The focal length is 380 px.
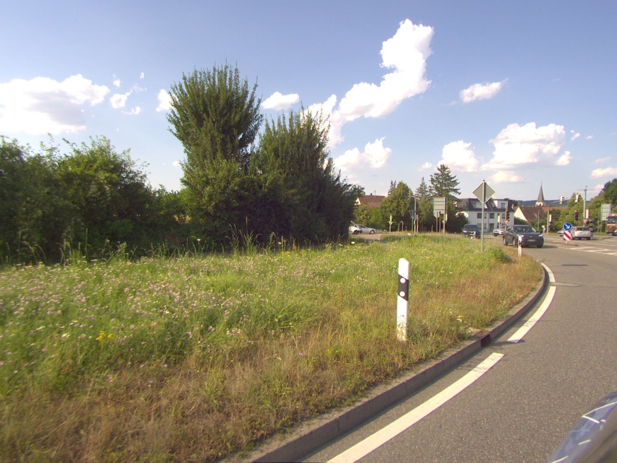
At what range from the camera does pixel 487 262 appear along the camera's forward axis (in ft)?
38.7

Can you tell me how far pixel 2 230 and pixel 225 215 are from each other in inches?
306

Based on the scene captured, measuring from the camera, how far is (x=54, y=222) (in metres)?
10.4

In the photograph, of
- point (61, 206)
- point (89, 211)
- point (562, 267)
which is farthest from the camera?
point (562, 267)

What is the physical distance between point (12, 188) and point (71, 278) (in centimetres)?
736

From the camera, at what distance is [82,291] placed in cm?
508

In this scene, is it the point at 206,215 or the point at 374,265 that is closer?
the point at 374,265

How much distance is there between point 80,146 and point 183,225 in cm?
471

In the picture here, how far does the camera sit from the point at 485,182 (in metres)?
14.7

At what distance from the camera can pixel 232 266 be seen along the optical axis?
318 inches

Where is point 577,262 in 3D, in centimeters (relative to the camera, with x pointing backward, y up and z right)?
(-1677, -125, 1129)

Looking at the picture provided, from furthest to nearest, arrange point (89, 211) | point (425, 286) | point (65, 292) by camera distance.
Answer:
point (89, 211), point (425, 286), point (65, 292)

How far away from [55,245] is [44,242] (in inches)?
22.2

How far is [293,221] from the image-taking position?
20737 millimetres

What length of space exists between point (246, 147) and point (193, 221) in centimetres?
583

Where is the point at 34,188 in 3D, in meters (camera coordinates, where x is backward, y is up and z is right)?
(-10.30, 1.16, -7.67)

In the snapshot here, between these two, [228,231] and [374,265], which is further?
[228,231]

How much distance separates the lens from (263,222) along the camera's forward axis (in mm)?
18582

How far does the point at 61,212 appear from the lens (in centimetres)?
1053

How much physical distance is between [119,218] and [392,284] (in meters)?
11.6

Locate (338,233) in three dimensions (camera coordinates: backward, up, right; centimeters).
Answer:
(-2737, -12, 208)

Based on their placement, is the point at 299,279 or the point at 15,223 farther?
the point at 15,223

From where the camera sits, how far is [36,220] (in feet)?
32.4
